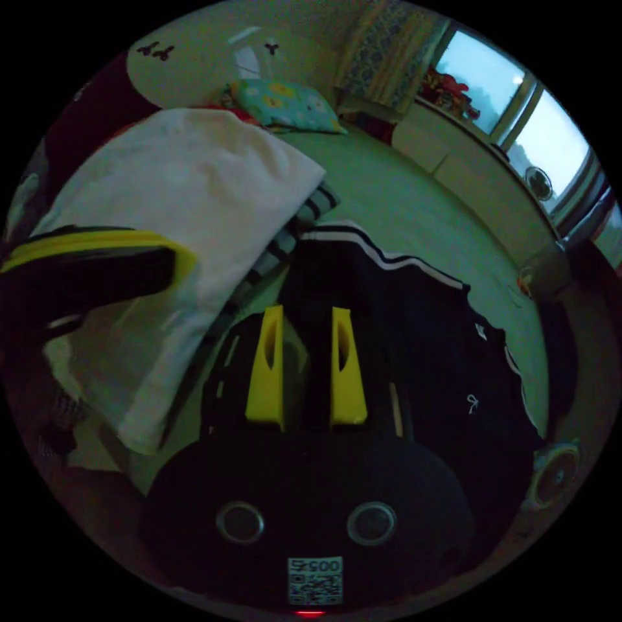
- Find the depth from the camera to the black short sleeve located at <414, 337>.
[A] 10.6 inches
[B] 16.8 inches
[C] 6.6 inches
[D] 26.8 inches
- [A] 10.6 inches
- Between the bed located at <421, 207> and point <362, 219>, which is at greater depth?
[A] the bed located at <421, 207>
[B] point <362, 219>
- [A] the bed located at <421, 207>
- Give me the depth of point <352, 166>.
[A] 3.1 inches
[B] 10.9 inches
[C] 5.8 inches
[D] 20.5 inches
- [D] 20.5 inches
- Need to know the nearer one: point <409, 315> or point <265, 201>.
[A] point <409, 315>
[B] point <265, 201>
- [B] point <265, 201>
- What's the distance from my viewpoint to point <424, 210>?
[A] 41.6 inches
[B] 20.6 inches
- [B] 20.6 inches
